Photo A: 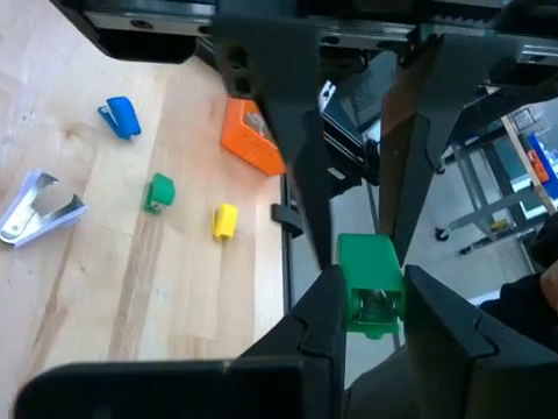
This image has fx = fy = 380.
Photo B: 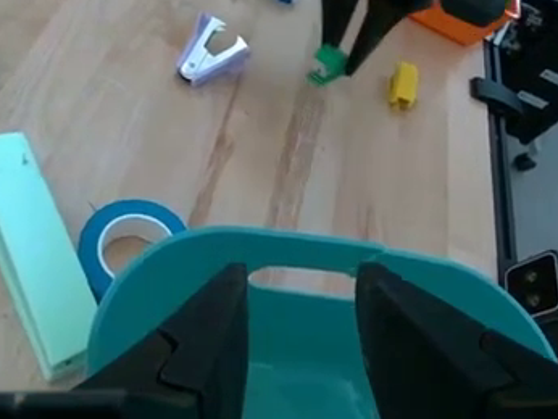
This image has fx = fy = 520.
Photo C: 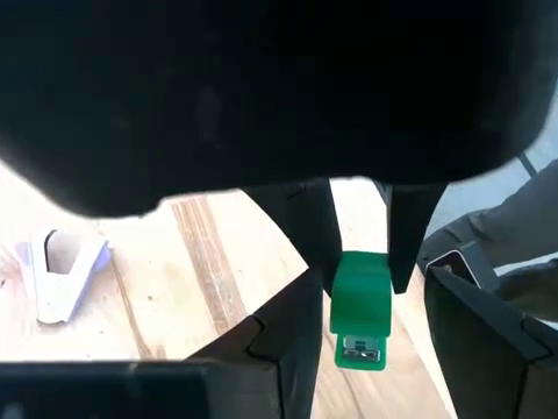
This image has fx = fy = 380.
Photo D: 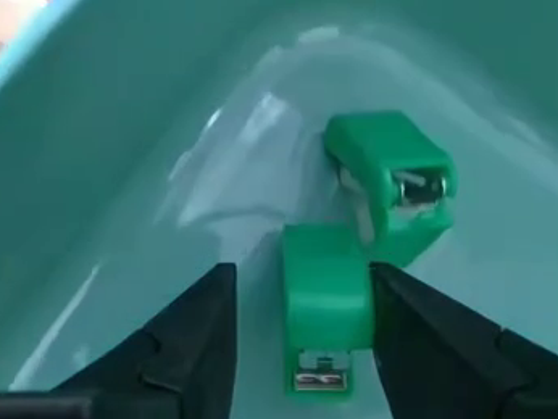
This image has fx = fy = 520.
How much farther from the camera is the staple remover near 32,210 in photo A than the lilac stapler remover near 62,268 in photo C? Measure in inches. 1.8 in
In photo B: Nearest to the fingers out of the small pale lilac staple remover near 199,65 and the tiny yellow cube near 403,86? the small pale lilac staple remover
